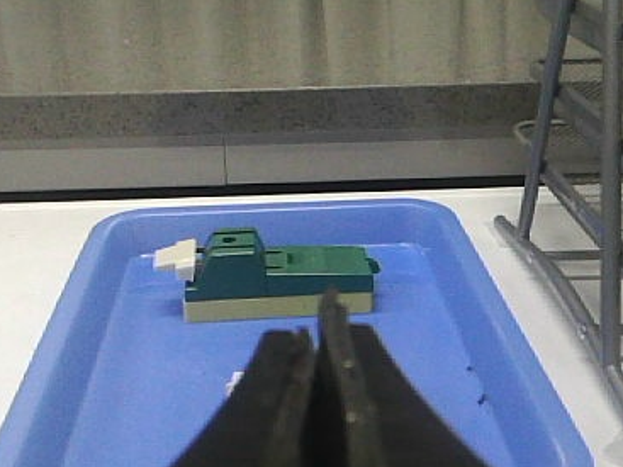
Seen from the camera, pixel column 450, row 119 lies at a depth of twenty-eight inches.
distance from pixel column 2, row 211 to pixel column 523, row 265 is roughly seventeen inches
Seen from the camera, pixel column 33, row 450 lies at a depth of sixteen inches.
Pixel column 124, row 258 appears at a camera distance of twenty-four inches.
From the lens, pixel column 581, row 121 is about twenty inches away.
